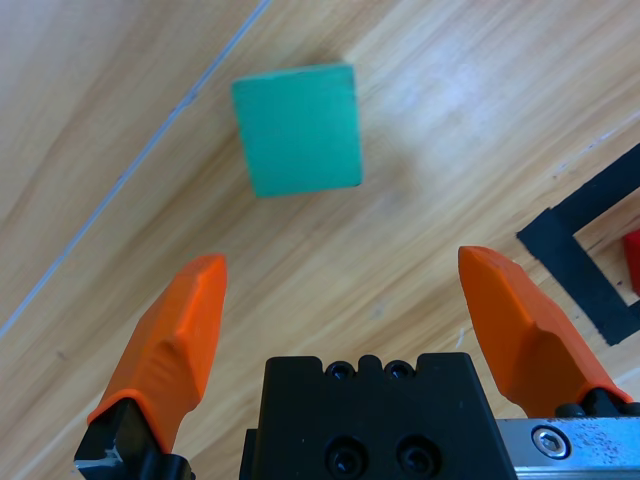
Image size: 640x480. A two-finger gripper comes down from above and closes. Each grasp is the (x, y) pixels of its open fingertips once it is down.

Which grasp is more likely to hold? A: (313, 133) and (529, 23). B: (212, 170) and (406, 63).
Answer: B

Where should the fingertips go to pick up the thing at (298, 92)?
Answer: [[227, 131], [380, 110]]

